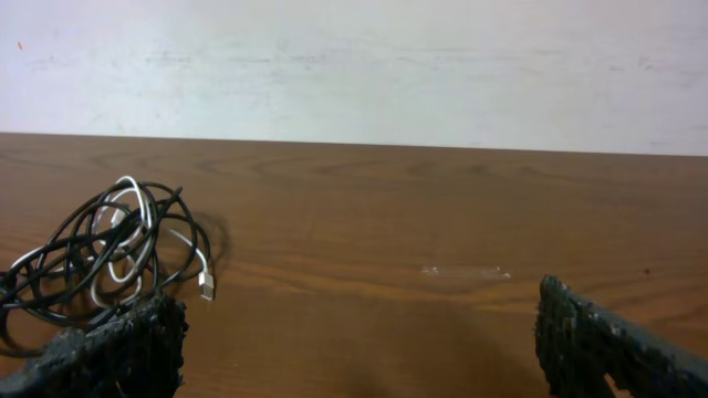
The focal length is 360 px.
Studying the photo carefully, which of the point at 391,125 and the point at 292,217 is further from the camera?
the point at 391,125

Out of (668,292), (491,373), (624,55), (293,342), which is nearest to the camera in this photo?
(491,373)

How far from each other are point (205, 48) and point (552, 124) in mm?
564

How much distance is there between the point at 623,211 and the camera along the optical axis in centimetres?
41.8

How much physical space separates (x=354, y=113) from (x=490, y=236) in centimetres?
30.8

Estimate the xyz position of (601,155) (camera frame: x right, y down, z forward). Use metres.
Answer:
(0.389, -0.066, 0.552)

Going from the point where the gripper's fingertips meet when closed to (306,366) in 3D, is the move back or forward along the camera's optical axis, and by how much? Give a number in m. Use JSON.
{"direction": "forward", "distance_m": 0.168}

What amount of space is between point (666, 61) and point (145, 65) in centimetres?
79.7

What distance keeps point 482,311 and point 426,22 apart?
1.334 feet

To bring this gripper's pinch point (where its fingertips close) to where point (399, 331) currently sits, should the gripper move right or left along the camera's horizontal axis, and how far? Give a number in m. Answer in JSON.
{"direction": "right", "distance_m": 0.040}

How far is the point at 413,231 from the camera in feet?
1.311

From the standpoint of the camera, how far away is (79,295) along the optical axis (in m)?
0.329

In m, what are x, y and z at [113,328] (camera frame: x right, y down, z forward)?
(-0.050, 0.028, 0.075)

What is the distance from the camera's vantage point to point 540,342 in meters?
0.087

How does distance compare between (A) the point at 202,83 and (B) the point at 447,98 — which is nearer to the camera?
(B) the point at 447,98

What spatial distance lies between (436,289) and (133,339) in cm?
28.1

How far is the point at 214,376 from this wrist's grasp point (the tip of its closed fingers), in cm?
21.4

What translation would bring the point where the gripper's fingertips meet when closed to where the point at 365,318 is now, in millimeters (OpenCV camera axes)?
(13, 66, 204)

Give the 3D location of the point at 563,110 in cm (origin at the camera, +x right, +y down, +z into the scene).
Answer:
(32.5, -13.4, 54.3)

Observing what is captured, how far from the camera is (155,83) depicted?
620 millimetres

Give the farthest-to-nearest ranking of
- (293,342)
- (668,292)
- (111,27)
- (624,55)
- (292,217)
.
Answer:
(111,27) → (624,55) → (292,217) → (668,292) → (293,342)

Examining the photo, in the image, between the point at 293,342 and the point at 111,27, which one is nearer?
the point at 293,342

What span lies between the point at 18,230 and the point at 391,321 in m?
0.460

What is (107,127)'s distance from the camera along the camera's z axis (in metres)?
0.680

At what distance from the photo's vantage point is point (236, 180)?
1.702 feet

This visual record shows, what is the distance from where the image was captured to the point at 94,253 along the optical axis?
1.017 feet

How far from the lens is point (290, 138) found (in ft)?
2.073
